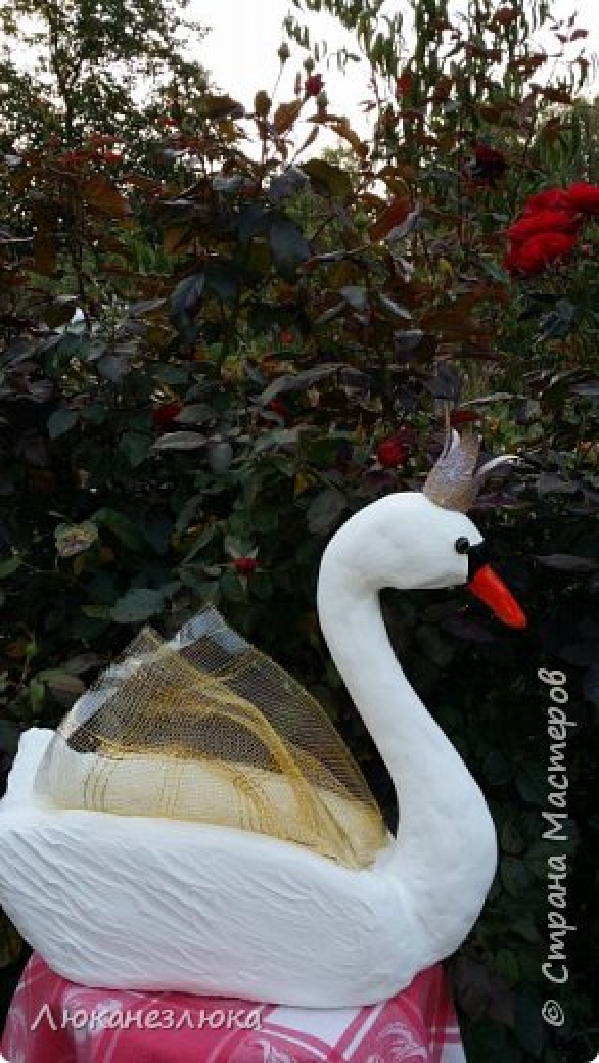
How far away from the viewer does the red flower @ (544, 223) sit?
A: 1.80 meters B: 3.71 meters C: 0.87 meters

A

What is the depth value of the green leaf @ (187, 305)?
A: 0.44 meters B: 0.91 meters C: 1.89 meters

C

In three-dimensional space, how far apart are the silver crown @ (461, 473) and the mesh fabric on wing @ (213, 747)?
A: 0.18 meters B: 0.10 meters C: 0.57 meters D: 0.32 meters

D

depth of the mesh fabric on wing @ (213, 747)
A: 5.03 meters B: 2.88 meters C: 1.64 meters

C

